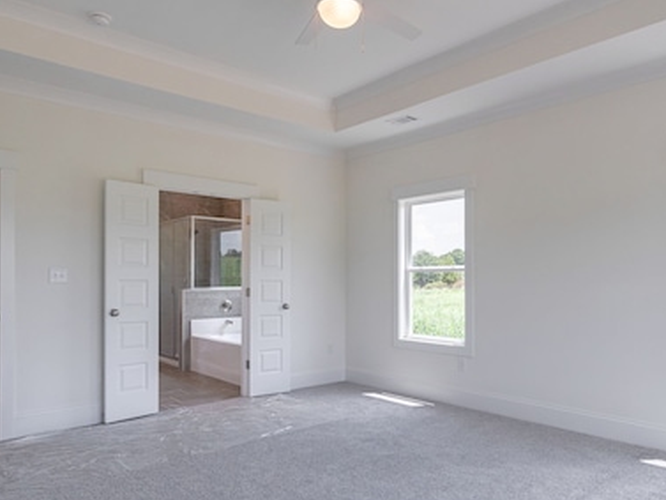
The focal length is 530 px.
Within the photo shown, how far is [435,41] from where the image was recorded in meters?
3.91

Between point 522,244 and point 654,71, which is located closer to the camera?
point 654,71

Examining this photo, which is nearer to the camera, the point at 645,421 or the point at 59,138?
the point at 645,421

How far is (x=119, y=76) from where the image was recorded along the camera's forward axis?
4.19 meters

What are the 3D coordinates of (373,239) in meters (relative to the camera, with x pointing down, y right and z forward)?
(-0.11, 0.47, 5.86)

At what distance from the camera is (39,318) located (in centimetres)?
437

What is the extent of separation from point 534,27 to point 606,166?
3.79 ft

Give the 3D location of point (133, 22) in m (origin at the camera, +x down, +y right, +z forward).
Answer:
(-1.54, -1.33, 3.85)

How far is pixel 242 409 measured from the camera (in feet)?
16.1

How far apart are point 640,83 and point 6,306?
4.92m

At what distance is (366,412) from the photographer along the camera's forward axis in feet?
15.2

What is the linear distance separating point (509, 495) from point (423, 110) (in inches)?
125

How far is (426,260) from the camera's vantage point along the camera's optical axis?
5394mm

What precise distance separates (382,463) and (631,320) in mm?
2055

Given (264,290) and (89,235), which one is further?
(264,290)

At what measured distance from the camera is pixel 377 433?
158 inches

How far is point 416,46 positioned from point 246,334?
3203 millimetres

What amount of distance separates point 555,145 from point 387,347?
8.86 feet

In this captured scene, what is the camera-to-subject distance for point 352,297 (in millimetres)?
6115

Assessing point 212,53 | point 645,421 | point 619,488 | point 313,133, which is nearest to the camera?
point 619,488

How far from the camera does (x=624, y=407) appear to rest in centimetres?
360

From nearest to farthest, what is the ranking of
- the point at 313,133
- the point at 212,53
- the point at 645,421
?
1. the point at 645,421
2. the point at 212,53
3. the point at 313,133

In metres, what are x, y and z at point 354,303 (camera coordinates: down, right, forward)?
(0.62, 0.27, 6.09)
